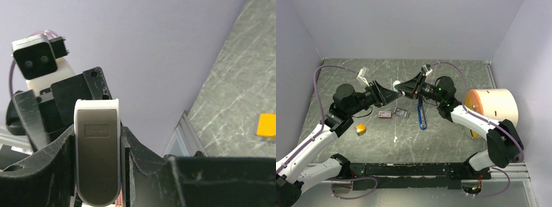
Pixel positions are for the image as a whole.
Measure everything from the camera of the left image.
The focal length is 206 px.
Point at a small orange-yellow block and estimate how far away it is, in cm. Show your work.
Pixel: (273, 125)
Edges: (272, 137), (275, 114)
Size in pixels = sqrt((275 - 272)^2 + (137 - 114)^2) = 23 px
Physical size: about 4.2 cm
Distance = focal length * physical size / size in pixels = 206 * 4.2 / 23 = 37.6 cm
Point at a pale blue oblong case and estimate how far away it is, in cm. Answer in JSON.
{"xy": [98, 153], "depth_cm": 12.1}
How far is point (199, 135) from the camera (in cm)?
62.4
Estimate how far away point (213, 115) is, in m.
0.582
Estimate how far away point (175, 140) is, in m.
0.770
